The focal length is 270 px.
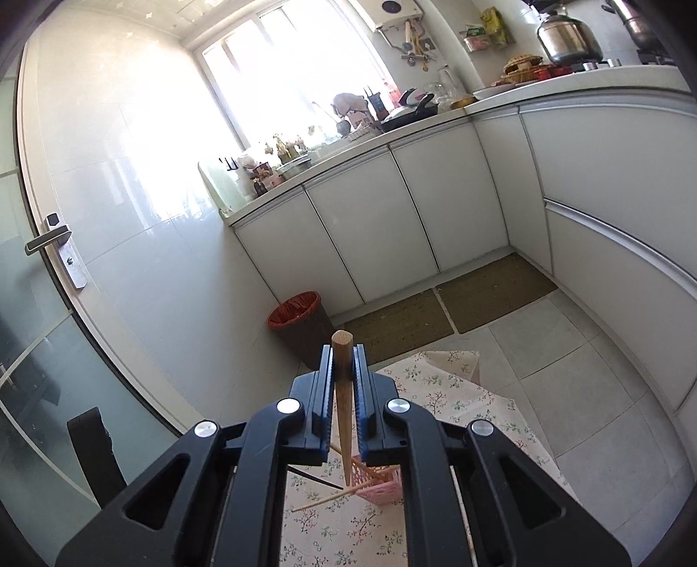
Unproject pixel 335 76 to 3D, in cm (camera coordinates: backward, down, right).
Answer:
(-134.6, -136.9, -5.7)

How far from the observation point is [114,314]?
410 mm

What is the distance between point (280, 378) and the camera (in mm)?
1114

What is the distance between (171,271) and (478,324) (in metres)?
1.136

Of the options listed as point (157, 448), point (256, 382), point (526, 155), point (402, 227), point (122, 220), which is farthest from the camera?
point (402, 227)

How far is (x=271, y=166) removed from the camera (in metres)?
1.569

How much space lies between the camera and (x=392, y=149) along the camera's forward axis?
99.1 centimetres

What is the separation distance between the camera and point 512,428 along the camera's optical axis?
1.178ft

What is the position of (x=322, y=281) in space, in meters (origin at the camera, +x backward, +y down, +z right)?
(-1.299, -0.030, -0.105)

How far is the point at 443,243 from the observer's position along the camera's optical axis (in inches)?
46.34

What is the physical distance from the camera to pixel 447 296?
120.8 centimetres

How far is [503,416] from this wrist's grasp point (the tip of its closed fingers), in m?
0.439

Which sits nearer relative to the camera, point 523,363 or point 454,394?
point 454,394

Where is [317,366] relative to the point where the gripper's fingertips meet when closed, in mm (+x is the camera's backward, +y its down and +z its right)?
(-1075, 323, -124)

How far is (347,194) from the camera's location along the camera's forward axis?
1092 mm

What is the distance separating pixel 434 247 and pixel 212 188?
1076 mm

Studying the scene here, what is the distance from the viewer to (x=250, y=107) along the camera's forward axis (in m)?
1.455

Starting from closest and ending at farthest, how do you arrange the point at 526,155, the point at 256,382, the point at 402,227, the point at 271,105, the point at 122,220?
the point at 122,220 → the point at 526,155 → the point at 256,382 → the point at 402,227 → the point at 271,105

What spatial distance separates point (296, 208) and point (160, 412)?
951mm

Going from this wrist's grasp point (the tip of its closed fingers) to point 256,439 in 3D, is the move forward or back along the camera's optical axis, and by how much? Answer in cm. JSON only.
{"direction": "back", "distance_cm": 6.8}

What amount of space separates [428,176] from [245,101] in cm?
137.6

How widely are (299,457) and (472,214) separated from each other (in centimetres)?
125.4

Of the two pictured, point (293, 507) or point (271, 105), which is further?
point (271, 105)

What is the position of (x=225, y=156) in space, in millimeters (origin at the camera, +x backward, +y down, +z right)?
(-1327, -768, -694)

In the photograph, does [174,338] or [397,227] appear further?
[397,227]

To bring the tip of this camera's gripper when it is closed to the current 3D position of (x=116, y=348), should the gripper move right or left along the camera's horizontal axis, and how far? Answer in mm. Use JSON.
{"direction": "left", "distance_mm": 453}

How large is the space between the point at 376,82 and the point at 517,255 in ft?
4.409
